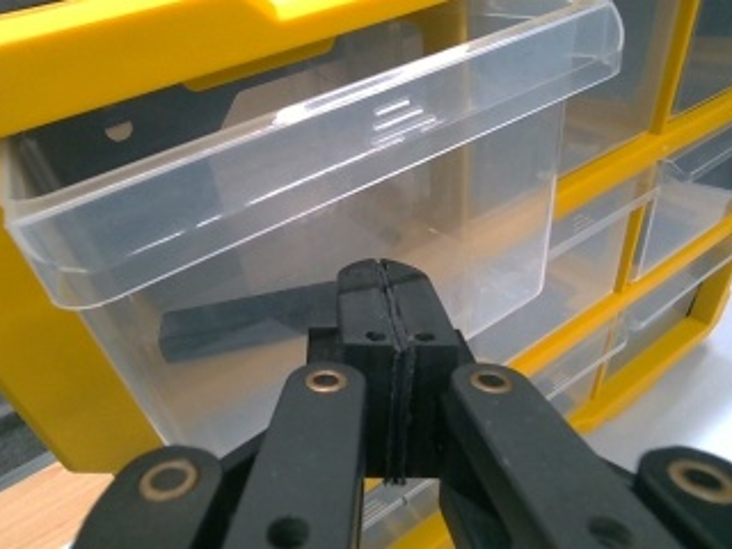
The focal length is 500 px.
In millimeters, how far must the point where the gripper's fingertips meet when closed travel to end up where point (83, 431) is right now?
77

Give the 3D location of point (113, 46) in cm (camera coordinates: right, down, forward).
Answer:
(-4.6, -4.1, 8.6)

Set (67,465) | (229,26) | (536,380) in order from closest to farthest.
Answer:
1. (229,26)
2. (67,465)
3. (536,380)

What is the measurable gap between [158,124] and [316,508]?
8.8 cm

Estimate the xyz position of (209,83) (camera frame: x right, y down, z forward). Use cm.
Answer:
(-3.3, -4.0, 10.2)

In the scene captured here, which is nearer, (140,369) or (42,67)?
(42,67)

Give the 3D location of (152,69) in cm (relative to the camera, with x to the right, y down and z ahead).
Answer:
(-4.1, -3.9, 9.2)

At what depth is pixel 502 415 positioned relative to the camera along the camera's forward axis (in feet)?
0.222

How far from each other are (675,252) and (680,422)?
0.127 m

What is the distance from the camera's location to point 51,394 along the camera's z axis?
0.354 feet

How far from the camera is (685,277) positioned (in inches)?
12.76

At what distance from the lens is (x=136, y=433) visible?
0.109m

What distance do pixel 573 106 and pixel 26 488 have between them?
473 mm

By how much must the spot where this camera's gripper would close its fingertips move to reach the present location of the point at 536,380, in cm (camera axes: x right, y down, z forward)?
(8.9, 4.9, 15.5)

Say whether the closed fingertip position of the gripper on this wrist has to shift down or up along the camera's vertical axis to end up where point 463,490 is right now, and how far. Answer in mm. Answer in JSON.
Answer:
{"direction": "down", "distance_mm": 24}

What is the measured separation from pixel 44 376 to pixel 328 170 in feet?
0.264

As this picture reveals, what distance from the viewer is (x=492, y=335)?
23.6cm

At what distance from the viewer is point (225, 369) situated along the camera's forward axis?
0.116 metres

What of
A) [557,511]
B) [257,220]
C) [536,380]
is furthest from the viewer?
[536,380]

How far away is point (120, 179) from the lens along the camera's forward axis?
64mm

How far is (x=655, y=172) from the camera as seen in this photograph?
24.0 centimetres

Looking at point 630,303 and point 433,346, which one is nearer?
point 433,346

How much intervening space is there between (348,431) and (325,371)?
1.4cm

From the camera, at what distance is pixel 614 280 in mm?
285

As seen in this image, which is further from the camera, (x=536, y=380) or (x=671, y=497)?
(x=536, y=380)

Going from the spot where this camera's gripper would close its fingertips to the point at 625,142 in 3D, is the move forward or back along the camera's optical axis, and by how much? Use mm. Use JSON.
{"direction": "forward", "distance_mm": 115}

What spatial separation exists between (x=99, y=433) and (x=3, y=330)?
38 mm
